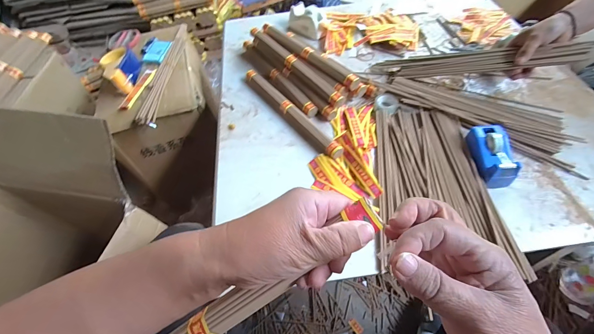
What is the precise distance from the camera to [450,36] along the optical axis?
726 mm

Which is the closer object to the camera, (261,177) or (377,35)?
(261,177)

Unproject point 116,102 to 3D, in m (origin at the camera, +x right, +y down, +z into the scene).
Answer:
(-0.461, -0.165, 0.715)

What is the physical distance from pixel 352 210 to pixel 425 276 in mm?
64

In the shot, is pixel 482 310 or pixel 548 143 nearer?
pixel 482 310

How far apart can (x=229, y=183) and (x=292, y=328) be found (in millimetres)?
480

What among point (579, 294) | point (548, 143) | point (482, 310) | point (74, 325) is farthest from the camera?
point (579, 294)

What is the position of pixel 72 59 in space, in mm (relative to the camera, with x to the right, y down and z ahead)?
(-1149, -552, 1433)

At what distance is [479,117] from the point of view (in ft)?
1.698

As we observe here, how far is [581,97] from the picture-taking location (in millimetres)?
569

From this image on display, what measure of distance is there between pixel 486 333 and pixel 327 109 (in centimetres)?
47.0

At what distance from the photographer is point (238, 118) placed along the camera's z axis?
0.609 meters

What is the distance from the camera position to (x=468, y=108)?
0.533 meters

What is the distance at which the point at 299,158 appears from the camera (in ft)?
1.765

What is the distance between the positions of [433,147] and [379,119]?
0.115 metres

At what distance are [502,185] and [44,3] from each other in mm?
2003

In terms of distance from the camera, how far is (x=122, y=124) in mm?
669

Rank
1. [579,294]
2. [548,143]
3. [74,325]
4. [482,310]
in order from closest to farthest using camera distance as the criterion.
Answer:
1. [482,310]
2. [74,325]
3. [548,143]
4. [579,294]

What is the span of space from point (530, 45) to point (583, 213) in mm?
314

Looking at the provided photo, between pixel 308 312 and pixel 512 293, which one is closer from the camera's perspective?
pixel 512 293

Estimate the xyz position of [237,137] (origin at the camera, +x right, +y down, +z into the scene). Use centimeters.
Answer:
(-12.2, -6.2, 57.8)

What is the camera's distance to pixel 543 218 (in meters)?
0.434

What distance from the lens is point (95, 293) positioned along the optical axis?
7.39 inches
